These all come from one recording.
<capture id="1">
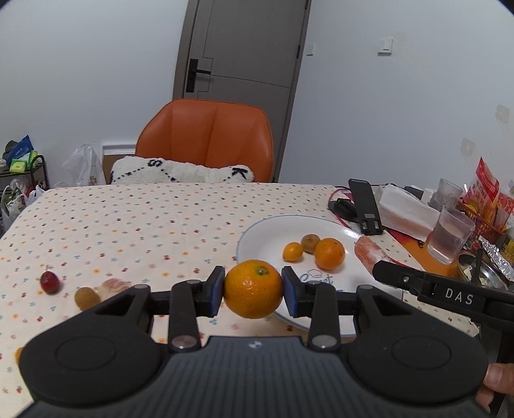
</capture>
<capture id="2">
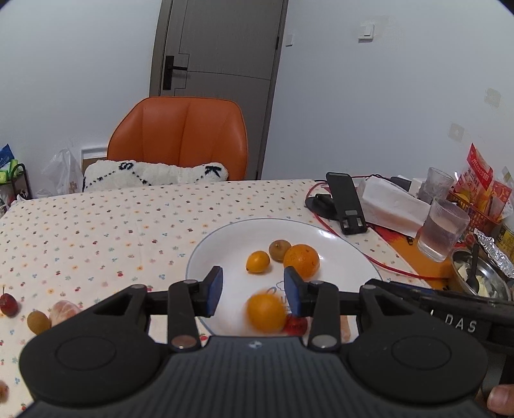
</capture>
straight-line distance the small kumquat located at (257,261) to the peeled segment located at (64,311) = 213 mm
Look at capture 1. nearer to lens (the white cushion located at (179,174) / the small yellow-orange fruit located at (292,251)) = The small yellow-orange fruit
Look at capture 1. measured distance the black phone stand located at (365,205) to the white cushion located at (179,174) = 534 mm
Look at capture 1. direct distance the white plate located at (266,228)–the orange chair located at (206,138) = 584 mm
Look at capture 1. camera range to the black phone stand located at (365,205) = 436 mm
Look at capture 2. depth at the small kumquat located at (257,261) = 262 mm
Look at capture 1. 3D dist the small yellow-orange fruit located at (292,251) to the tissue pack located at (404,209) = 290 mm
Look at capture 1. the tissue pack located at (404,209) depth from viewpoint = 422 mm
